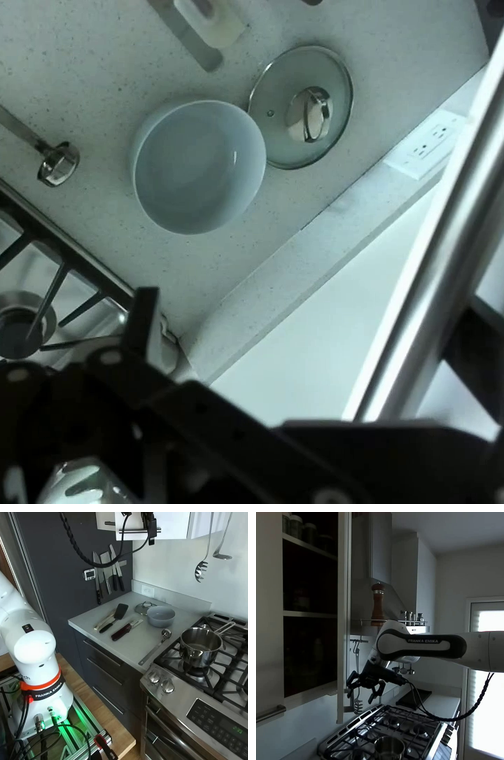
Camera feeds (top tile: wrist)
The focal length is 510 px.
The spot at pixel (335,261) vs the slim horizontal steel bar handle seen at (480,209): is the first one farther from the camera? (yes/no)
Yes
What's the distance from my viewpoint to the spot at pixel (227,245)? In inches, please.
Roughly 31.0 inches from the viewpoint.
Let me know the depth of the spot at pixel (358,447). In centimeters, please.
About 9.3 centimeters from the camera.
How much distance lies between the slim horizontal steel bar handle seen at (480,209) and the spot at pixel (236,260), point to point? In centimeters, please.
About 68.2 centimeters.
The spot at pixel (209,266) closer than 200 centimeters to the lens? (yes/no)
Yes
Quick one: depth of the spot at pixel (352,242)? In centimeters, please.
I'd estimate 78.2 centimeters.
